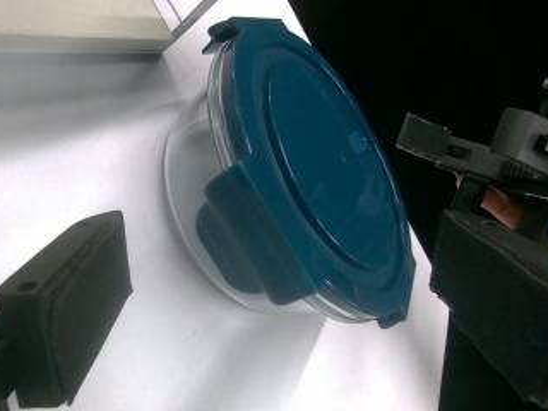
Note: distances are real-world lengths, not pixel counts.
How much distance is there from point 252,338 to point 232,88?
122 millimetres

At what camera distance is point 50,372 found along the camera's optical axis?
0.060m

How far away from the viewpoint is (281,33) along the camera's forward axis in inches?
7.22

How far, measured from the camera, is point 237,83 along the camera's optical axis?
5.28 inches

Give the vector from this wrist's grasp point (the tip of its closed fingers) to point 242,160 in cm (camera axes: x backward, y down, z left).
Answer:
(-0.7, -2.2, 1.1)

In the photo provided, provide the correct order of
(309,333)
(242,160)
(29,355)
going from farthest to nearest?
(309,333), (242,160), (29,355)

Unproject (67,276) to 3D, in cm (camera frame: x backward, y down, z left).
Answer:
(-6.5, 1.3, 3.8)

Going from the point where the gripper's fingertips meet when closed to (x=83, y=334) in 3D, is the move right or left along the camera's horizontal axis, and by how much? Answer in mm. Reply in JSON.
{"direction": "left", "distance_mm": 38}

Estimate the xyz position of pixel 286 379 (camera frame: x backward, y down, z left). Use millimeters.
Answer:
(-197, 92, -6)

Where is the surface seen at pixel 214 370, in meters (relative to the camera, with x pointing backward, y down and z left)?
(-0.162, 0.073, 0.026)

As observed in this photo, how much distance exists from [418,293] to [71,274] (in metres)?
0.394

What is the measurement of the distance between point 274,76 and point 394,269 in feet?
0.356

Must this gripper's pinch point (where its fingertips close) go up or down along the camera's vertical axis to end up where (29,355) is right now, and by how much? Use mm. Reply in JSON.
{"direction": "down", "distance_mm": 17}

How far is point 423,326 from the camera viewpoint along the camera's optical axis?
1.257 ft

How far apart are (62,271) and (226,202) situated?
6.3 centimetres

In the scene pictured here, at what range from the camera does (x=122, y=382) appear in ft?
0.420

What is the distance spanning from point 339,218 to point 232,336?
0.253 feet

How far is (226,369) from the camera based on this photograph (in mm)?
168

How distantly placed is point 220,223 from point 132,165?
67mm

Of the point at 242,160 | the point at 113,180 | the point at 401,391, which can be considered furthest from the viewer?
the point at 401,391

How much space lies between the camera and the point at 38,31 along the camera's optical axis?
0.136 meters

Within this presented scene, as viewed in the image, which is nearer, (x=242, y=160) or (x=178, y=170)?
(x=242, y=160)

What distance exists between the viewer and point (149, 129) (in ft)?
0.601

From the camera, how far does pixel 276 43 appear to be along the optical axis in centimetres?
17.6

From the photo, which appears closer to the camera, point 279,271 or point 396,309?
point 279,271

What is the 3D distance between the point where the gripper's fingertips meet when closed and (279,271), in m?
0.018

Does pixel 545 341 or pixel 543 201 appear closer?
pixel 545 341
